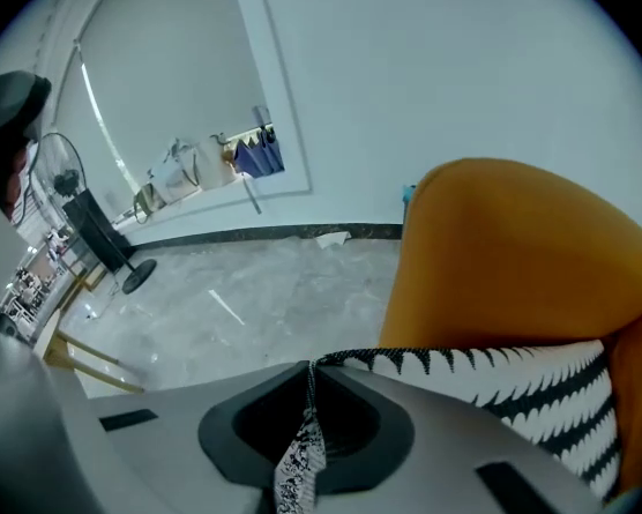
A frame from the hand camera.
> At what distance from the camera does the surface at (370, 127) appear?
The distance between the camera and the surface at (370, 127) comes out to 625 millimeters.
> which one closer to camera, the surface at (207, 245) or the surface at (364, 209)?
Between the surface at (207, 245) and the surface at (364, 209), the one that comes first in depth is the surface at (364, 209).
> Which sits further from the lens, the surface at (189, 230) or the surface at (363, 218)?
Between the surface at (363, 218) and the surface at (189, 230), the greater distance from the camera belongs to the surface at (189, 230).
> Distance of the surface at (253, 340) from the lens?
From the lens, the surface at (253, 340) is about 593 millimeters away.
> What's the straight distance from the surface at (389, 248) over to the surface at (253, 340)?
The surface at (389, 248) and the surface at (253, 340) are 752 millimeters apart.
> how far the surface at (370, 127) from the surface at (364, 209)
As the crow flies, the surface at (370, 127) to the surface at (364, 209) is 384 millimeters.
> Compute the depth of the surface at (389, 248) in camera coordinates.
The surface at (389, 248) sits 856 millimeters from the camera.
